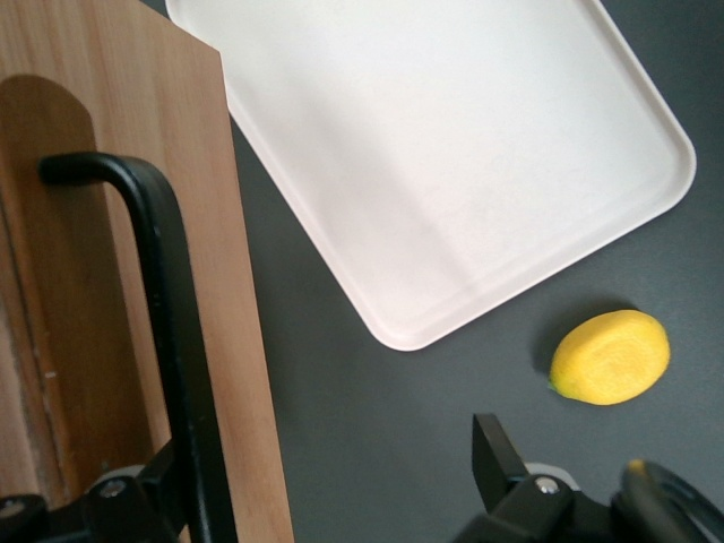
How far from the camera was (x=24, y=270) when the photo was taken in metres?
0.110

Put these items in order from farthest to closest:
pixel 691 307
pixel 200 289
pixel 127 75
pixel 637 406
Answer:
pixel 637 406, pixel 691 307, pixel 200 289, pixel 127 75

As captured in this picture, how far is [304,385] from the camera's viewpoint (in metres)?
0.405

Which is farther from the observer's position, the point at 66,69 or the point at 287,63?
the point at 287,63

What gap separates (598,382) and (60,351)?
0.317 meters

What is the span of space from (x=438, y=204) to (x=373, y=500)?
280mm

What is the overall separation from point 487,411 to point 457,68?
0.910 ft

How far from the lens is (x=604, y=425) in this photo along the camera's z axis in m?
0.347

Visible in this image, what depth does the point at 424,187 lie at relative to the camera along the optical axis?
34.8 centimetres

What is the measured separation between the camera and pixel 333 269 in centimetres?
37.6

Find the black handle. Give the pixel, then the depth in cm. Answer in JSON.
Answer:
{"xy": [171, 328], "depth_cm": 10.7}

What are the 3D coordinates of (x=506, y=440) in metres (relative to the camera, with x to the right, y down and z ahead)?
(0.037, 0.045, 0.116)

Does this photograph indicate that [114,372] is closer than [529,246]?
Yes

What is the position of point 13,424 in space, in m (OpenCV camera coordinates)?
(-0.089, 0.038, 0.108)

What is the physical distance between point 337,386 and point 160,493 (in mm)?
297

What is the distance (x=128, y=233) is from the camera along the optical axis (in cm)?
14.7

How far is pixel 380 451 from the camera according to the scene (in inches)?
15.64

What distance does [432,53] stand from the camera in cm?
33.1
